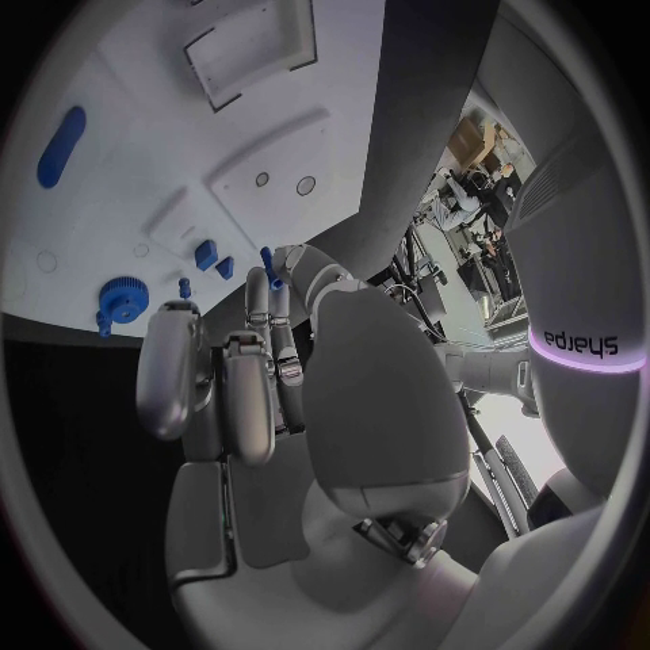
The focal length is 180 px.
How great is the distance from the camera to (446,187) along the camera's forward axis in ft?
6.683

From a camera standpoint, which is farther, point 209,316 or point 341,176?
point 209,316

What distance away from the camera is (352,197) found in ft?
0.768

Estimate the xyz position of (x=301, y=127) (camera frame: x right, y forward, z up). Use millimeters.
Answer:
(-16, 114, 127)

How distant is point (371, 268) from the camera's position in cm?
60.9

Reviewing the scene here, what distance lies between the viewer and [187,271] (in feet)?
0.571

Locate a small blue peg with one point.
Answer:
[270, 262]

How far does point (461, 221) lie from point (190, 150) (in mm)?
3007

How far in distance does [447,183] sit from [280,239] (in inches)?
116.94

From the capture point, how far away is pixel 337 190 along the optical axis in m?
0.206

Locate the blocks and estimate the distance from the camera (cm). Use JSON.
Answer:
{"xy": [213, 259], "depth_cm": 16.1}

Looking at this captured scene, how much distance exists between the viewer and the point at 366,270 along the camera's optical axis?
59.0cm

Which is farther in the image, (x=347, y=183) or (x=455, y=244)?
(x=455, y=244)

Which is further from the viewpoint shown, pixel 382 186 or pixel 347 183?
pixel 382 186

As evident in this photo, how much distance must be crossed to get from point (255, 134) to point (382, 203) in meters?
0.255

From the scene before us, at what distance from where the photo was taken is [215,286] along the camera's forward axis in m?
0.233

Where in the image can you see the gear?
(122,299)

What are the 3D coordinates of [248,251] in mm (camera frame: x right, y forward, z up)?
(-94, 216, 75)

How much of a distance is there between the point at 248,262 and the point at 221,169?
12.6 centimetres

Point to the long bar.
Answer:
(61,144)

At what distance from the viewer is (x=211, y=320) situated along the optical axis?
12.36 inches

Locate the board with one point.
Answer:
(163, 150)
